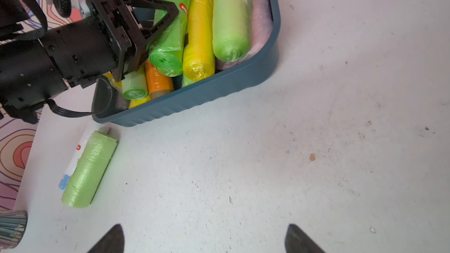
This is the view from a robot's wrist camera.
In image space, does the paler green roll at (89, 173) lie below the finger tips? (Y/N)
N.

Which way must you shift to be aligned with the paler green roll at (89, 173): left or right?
Left, as far as I can tell.

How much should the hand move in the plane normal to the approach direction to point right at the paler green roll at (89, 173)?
Shift 0.223 metres to the left and 0.162 metres down.

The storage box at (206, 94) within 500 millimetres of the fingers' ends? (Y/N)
Y

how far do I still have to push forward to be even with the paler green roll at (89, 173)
0.235 metres in the pointing direction.

